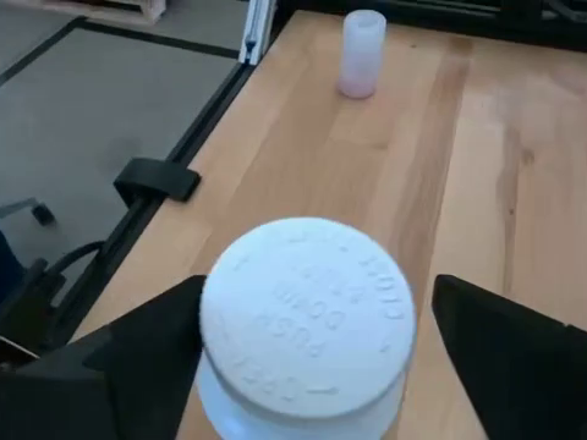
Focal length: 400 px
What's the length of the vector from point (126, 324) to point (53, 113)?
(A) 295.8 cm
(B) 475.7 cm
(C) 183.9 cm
(C)
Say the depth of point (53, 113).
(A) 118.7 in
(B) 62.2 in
(B)
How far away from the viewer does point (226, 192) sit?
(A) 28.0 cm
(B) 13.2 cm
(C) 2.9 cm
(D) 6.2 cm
(A)
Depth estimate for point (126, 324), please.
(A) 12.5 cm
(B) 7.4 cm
(B)
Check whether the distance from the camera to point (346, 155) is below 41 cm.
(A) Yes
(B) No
(A)
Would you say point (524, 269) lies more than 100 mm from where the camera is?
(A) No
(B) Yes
(B)
